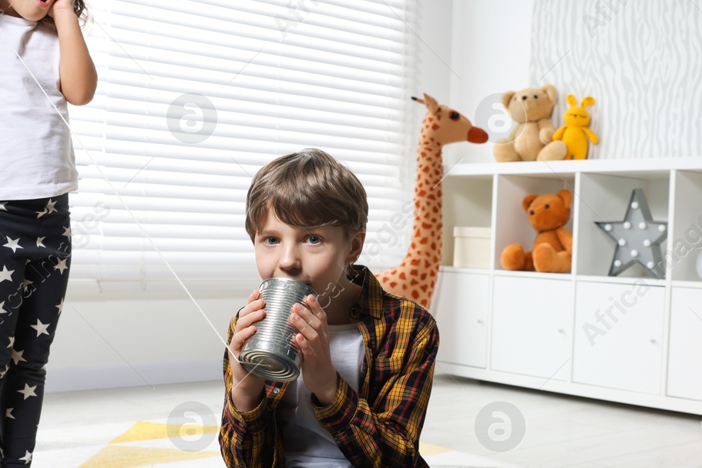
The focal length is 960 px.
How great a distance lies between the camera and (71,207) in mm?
2695

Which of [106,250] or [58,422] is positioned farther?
[106,250]

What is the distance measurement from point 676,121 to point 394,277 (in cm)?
104

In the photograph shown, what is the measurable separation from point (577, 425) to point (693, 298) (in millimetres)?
467

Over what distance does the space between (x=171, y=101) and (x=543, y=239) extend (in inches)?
47.7

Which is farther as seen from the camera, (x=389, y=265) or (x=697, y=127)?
(x=389, y=265)

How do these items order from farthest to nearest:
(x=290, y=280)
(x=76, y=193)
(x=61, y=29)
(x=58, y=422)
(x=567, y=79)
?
(x=567, y=79) > (x=76, y=193) > (x=58, y=422) > (x=61, y=29) > (x=290, y=280)

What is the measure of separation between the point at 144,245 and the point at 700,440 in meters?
1.61

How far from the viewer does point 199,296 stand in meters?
2.98

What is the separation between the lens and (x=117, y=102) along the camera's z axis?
2.77m

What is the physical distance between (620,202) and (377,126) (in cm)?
97

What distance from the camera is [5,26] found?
57.2 inches

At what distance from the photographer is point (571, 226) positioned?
3061mm

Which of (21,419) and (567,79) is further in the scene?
(567,79)

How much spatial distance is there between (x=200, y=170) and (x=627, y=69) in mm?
1379

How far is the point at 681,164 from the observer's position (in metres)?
2.58

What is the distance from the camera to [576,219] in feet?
9.20

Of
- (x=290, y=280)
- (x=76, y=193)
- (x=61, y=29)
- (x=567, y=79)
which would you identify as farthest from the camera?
(x=567, y=79)

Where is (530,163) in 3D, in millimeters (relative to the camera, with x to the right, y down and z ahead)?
(554, -215, 2965)

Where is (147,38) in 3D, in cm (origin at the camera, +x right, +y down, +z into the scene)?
(-60, -57, 285)

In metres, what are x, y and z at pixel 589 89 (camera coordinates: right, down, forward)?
(0.78, -0.47, 3.15)

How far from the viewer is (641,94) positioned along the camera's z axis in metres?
3.01

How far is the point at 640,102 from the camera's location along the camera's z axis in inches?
119
